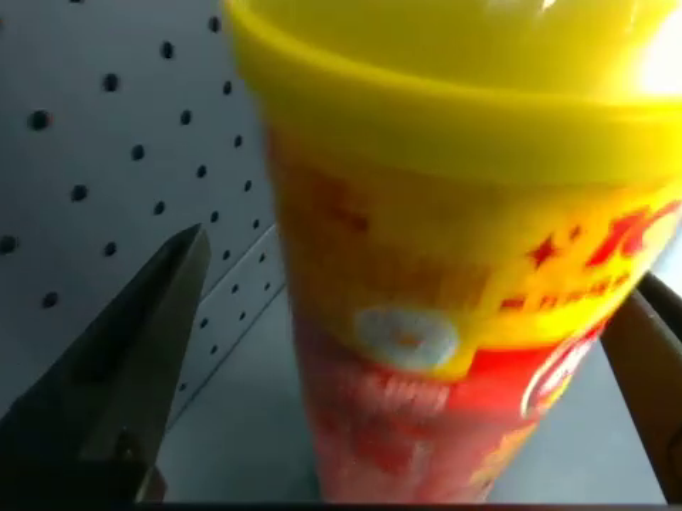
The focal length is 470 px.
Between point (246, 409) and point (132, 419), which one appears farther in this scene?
point (246, 409)

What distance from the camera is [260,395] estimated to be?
9.67 inches

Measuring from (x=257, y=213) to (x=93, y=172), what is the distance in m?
0.105

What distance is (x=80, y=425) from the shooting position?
0.228 ft

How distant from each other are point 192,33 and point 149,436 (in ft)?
0.495

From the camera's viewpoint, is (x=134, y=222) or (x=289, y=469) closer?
(x=134, y=222)

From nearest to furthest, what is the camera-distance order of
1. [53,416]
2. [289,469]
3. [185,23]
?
[53,416], [185,23], [289,469]

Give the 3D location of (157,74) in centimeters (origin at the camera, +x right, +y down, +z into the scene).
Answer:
(-6.6, -6.5, 17.0)

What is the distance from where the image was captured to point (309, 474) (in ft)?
0.711

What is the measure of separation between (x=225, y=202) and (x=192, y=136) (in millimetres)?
40

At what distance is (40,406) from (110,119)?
114 millimetres

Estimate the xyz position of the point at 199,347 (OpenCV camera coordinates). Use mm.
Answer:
(-72, 47, 239)

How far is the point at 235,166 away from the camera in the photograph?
227 millimetres

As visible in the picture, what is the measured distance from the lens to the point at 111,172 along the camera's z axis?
165 mm

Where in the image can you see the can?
[473,169]

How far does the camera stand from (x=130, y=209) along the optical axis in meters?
0.177

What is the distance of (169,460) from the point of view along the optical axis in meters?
0.223

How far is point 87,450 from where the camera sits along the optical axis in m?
0.067
